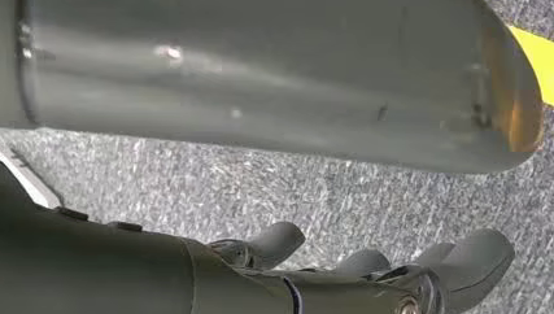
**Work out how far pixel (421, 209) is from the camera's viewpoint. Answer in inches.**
27.3 inches.

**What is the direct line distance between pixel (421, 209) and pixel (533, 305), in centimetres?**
17.8 centimetres.

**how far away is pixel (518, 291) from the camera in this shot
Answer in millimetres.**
632 millimetres.

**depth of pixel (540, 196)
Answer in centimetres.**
60.2 centimetres.

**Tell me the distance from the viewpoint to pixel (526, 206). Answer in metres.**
0.613 metres.

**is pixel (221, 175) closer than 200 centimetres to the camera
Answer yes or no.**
Yes.

